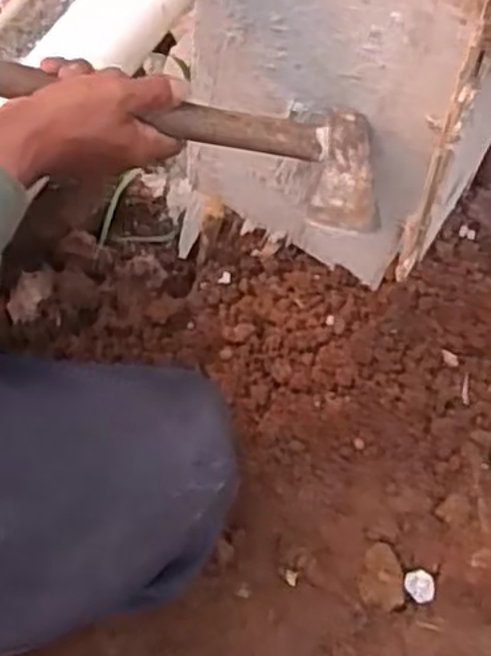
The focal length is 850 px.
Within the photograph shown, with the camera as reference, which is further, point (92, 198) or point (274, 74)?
point (92, 198)

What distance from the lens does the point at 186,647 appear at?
646 millimetres

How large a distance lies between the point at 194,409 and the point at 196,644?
208mm

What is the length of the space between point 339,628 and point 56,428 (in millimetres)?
277

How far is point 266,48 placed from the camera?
0.606 metres

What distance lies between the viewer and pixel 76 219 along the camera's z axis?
0.853 meters

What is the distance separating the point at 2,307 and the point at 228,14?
1.302 ft

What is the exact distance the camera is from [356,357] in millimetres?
707

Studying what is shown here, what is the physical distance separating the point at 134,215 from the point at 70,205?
99mm

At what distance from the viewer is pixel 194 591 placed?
26.11 inches

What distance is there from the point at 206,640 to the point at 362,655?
116mm

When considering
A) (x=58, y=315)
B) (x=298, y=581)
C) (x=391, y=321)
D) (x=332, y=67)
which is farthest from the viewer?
(x=58, y=315)

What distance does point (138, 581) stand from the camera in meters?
0.544

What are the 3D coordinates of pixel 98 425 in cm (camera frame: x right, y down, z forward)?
(-9.0, 5.9, 50.6)

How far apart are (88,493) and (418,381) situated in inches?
12.01

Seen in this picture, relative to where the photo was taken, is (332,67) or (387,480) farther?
(387,480)

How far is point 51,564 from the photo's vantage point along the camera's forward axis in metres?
0.486

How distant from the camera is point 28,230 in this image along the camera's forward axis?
0.817m

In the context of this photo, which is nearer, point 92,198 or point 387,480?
point 387,480

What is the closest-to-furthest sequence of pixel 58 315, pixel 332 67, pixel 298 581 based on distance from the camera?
pixel 332 67, pixel 298 581, pixel 58 315

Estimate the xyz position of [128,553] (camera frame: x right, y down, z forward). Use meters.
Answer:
(-0.073, 0.139, 0.520)

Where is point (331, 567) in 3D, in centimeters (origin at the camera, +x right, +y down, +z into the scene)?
(6.3, 17.8, 63.9)

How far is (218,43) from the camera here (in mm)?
629
